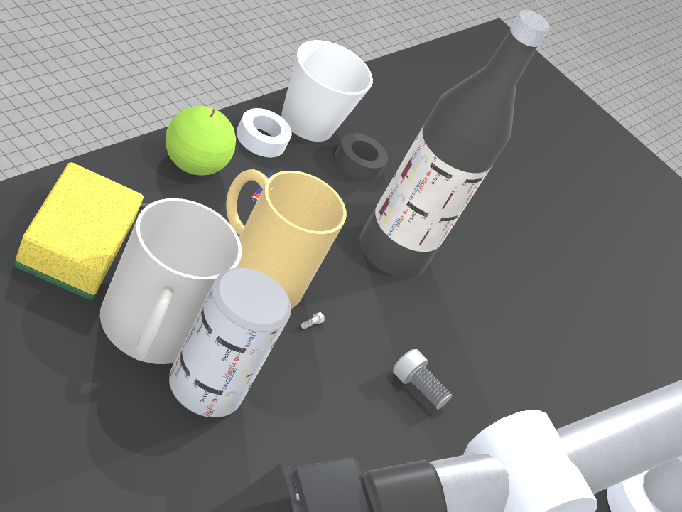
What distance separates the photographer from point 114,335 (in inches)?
42.18

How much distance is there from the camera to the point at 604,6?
3535 millimetres

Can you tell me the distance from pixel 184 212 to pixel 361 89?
364 millimetres

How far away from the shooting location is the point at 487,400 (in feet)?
3.976

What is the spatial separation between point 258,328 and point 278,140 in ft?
1.263

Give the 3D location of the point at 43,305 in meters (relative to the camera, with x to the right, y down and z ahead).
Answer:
(-0.251, 0.042, 1.074)

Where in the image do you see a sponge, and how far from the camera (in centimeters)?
(78, 231), 109.5 centimeters

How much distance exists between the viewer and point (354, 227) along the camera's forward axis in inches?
51.59

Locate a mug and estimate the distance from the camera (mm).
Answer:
(162,290), 1009 mm

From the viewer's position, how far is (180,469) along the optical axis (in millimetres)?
1014

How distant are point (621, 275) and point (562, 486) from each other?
0.606 meters

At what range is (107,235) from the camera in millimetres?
1106

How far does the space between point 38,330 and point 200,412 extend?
0.494ft

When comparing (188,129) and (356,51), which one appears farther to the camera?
(356,51)

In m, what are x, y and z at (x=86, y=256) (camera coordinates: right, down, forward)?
(-0.216, 0.000, 1.079)

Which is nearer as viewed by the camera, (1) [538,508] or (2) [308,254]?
(1) [538,508]

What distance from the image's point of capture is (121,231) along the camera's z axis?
1.116 metres

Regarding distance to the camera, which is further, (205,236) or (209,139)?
(209,139)

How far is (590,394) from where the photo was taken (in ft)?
4.190
